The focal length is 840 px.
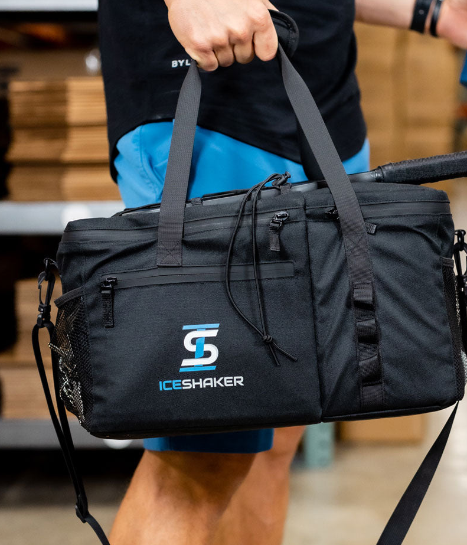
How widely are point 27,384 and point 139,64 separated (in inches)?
51.7

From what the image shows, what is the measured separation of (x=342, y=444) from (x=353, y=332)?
1792 mm

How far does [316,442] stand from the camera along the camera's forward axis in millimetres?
2263

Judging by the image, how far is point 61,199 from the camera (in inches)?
79.3

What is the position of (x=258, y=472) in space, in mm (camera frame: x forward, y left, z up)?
(1120, -34, -267)

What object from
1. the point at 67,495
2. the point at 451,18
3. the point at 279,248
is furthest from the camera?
the point at 67,495

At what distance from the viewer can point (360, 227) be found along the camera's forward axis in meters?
0.74

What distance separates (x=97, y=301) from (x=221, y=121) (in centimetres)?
23

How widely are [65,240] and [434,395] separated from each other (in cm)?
36

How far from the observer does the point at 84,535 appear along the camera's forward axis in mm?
1884

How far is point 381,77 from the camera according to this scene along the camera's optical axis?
2458 millimetres

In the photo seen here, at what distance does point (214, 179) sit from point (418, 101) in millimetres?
1823

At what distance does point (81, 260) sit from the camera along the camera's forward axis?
761 mm

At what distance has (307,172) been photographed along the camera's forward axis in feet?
2.91

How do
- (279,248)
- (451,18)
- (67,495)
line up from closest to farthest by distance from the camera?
1. (279,248)
2. (451,18)
3. (67,495)

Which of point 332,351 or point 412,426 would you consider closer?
point 332,351

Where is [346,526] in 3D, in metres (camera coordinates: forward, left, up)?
(1.88, -0.25, -0.58)

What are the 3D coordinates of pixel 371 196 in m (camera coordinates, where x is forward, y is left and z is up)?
(0.75, -0.12, 0.07)

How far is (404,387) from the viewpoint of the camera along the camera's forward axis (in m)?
0.74

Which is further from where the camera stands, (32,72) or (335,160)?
(32,72)

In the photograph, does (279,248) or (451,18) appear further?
(451,18)

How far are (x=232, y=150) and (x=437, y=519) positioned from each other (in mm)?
1349

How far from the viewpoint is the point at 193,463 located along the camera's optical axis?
0.86 m
